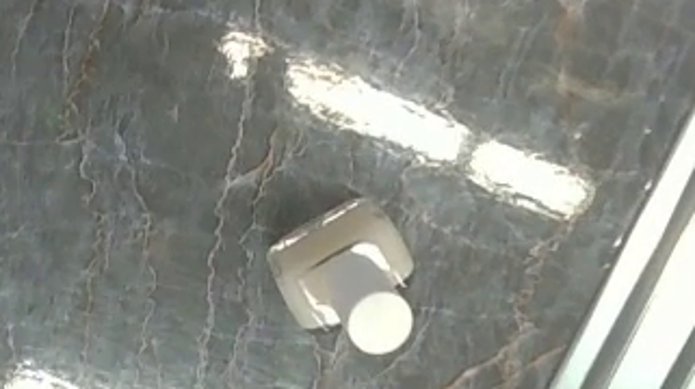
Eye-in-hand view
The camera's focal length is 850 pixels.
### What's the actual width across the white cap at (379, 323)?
Looks like 1.6 cm.

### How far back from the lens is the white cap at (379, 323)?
That's 19.6 cm.

